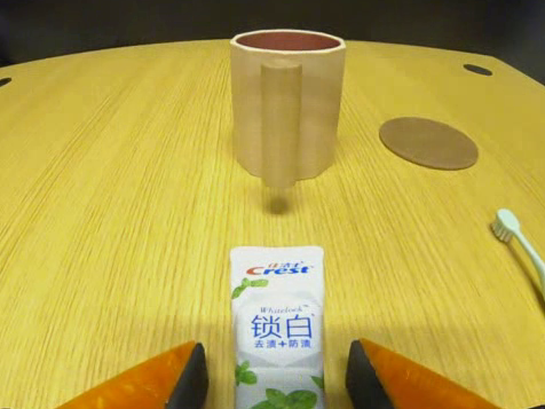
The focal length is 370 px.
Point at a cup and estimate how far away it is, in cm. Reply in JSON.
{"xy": [286, 60], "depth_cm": 18.4}
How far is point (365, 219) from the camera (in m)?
0.215
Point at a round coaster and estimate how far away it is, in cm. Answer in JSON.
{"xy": [428, 142], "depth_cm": 29.1}
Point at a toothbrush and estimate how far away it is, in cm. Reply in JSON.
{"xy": [505, 226], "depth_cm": 19.7}
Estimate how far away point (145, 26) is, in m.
0.537
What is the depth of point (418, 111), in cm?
34.4
